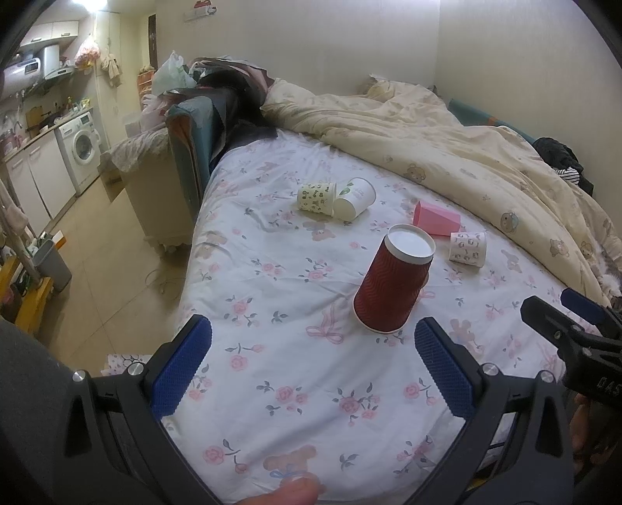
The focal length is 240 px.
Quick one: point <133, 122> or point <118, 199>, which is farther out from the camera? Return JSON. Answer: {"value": "point <118, 199>"}
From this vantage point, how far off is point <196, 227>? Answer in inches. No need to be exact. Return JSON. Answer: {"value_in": 18}
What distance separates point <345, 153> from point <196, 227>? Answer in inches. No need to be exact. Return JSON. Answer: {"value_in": 21}
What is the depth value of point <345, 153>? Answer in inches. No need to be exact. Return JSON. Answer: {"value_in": 29}
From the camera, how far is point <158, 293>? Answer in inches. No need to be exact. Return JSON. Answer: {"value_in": 33}
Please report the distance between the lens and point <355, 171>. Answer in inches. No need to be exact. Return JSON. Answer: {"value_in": 25}
